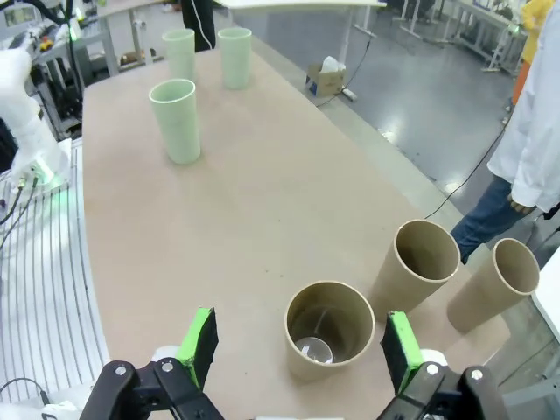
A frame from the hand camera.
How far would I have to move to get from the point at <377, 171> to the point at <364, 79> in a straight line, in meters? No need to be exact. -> ~2.55 meters
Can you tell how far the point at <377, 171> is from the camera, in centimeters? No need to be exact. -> ~64 centimeters
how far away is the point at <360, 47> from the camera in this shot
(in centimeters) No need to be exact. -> ~333 centimeters
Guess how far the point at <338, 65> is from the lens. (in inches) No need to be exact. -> ~95 inches
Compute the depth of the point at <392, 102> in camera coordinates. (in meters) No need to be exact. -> ~2.50 meters
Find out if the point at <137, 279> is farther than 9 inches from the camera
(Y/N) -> Y
